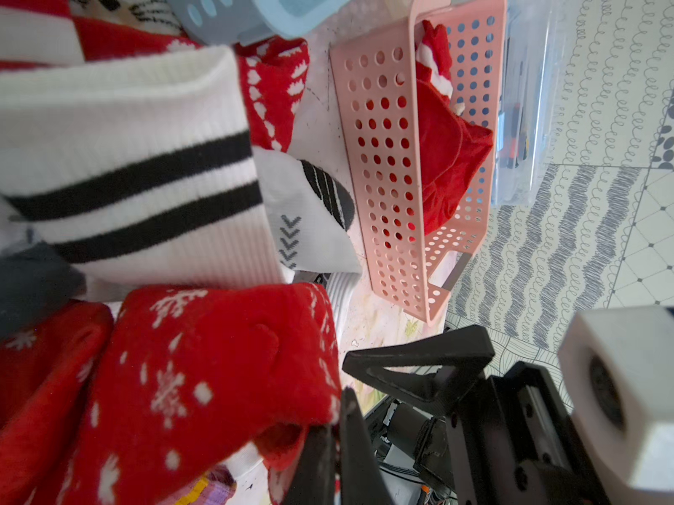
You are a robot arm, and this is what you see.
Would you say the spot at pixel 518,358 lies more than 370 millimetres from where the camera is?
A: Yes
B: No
A
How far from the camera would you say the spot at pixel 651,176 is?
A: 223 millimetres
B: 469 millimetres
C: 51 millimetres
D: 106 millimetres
B
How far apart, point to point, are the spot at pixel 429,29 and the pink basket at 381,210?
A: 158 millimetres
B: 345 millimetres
A
